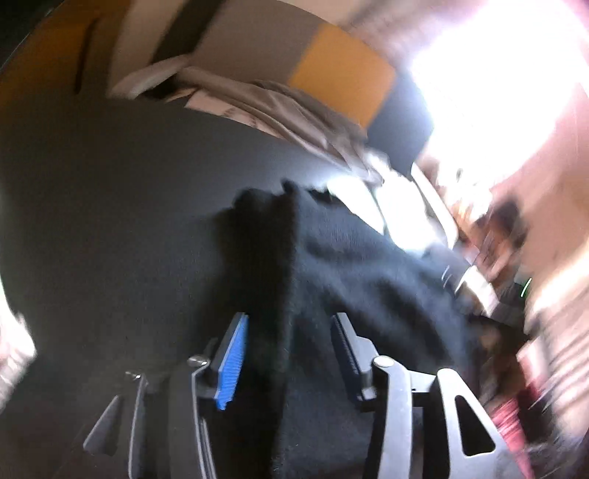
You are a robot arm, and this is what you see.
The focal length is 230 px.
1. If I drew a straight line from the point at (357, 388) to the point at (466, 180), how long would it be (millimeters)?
Approximately 1926 mm.
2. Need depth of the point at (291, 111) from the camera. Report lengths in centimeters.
58.3 cm, roughly.
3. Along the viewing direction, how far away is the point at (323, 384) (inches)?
It's about 5.2 in away.
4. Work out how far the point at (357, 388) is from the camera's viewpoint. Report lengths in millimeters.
70 mm, roughly.
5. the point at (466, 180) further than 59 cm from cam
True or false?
True.
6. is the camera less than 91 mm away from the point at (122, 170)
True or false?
False.
